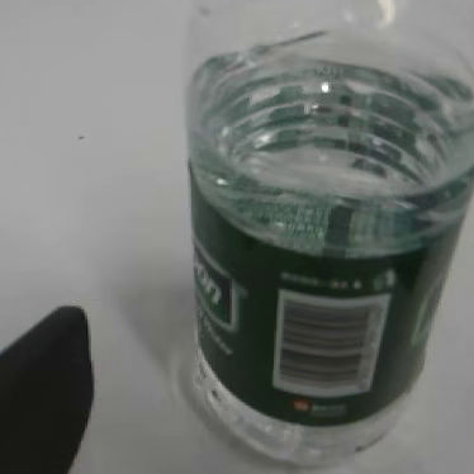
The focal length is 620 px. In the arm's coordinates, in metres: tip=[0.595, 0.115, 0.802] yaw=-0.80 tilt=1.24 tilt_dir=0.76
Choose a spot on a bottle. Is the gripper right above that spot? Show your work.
Bottle: at (347, 32)
Spot straight below the gripper: (288, 351)
Offset right in the picture ≈ 0.040 m
Offset up in the picture ≈ 0.249 m
Picture right, in the arm's axes = (cos(yaw), sin(yaw)) = (cos(-0.80), sin(-0.80)) = (0.697, -0.717)
Picture up, in the arm's axes = (-sin(yaw), cos(yaw)) = (0.717, 0.697)
Move = offset right * picture right + offset up * picture up = 0.040 * (0.697, -0.717) + 0.249 * (0.717, 0.697) = (0.206, 0.145) m
New position = tip + move = (0.595, 0.115) + (0.206, 0.145) = (0.801, 0.260) m
Length of the move = sqrt(0.206^2 + 0.145^2) = 0.252 m
Lined up (within 0.02 m)? 0.252 >= 0.02, so no
